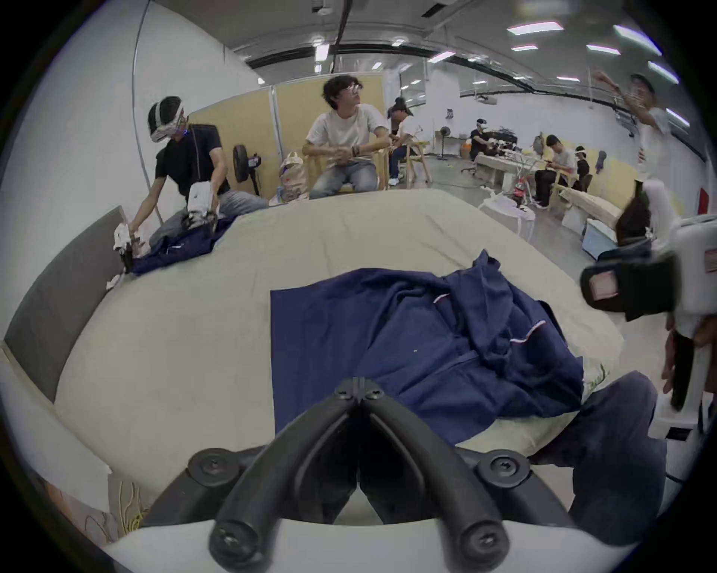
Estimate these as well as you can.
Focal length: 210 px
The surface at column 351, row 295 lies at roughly 422 mm from the camera.
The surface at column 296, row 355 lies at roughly 329 mm from the camera.
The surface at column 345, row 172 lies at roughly 1365 mm from the camera.
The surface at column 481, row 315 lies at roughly 316 mm from the camera.
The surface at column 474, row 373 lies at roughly 261 mm from the camera.
